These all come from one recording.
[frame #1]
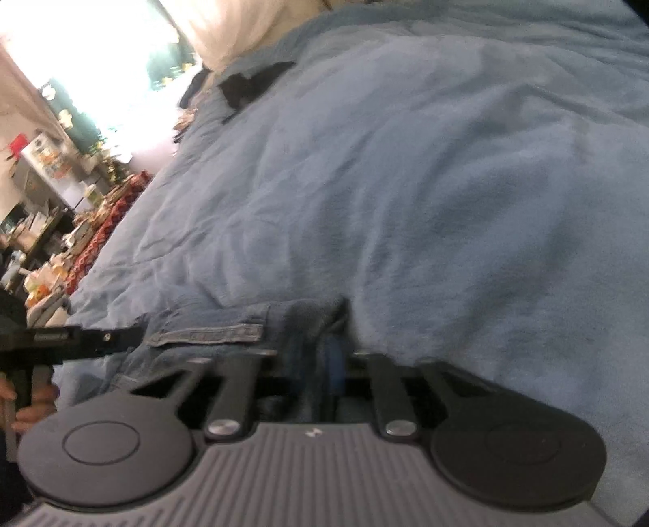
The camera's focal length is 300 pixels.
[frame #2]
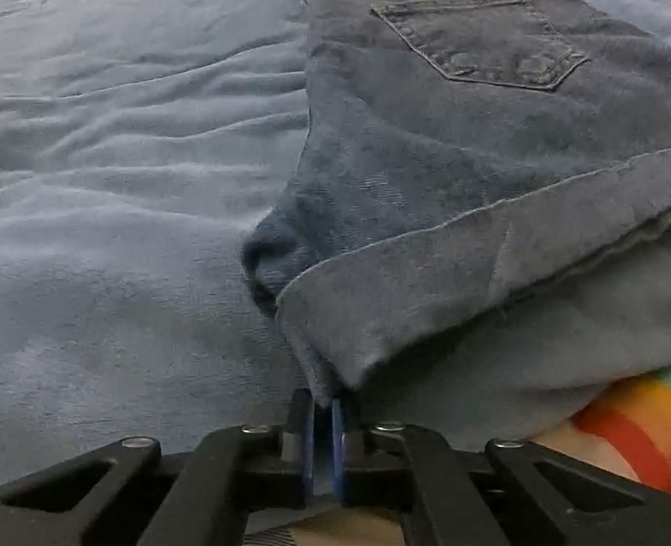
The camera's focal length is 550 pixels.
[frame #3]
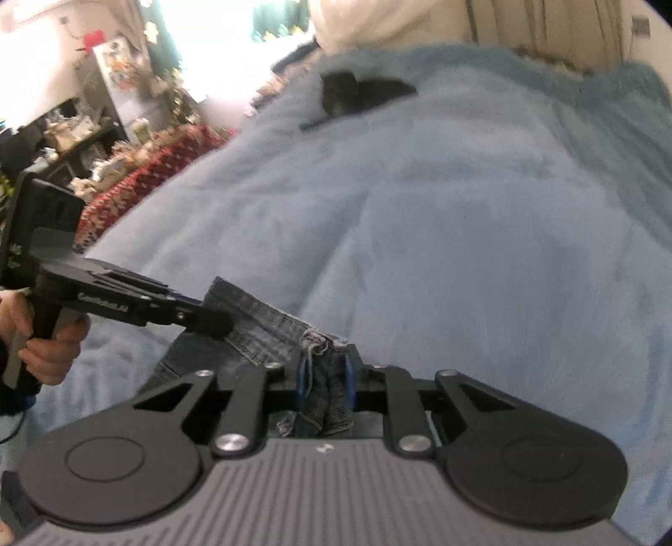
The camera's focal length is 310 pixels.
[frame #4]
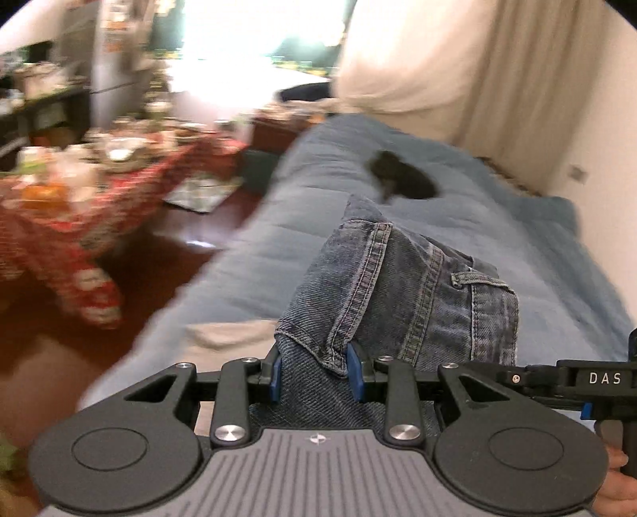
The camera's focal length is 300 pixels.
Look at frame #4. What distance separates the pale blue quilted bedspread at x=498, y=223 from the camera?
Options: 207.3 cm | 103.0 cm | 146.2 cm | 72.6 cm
103.0 cm
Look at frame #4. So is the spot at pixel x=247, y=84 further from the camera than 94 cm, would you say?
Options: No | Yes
Yes
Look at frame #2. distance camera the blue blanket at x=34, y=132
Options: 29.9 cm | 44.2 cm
29.9 cm
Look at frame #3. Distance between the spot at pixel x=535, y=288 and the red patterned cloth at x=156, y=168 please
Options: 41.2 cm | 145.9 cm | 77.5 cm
145.9 cm
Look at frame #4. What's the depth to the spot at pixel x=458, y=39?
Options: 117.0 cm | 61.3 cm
117.0 cm
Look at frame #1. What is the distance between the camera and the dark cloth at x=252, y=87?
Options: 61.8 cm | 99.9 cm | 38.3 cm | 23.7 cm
99.9 cm
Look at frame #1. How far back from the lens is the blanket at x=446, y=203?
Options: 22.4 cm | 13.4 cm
13.4 cm
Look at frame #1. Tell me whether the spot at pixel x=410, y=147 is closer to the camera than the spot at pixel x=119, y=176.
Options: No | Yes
Yes
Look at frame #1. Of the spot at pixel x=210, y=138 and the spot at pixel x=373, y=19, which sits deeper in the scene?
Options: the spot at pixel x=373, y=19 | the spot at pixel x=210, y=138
the spot at pixel x=373, y=19
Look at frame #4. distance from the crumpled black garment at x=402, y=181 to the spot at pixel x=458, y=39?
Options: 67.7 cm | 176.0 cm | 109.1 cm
109.1 cm
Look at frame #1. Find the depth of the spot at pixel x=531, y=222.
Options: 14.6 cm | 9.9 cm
9.9 cm
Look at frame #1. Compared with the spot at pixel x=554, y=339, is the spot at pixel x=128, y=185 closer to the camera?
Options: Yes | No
No
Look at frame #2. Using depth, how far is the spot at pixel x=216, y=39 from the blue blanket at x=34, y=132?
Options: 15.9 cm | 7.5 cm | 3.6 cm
15.9 cm
